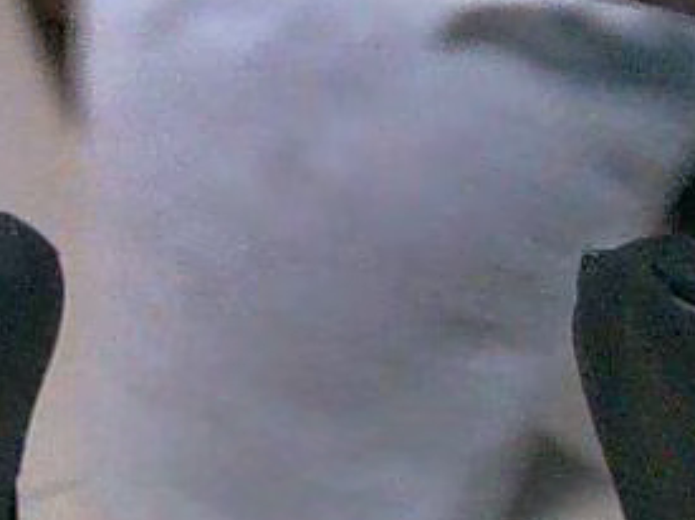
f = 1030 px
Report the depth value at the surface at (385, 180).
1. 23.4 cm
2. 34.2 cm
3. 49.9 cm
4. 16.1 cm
2
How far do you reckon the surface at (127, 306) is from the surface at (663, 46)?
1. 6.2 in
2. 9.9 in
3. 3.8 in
2
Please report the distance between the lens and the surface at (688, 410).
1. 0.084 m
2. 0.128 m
1
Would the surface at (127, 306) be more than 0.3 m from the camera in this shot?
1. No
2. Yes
2
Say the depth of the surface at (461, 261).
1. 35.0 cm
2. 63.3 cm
1
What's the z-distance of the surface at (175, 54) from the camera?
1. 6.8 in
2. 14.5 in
2
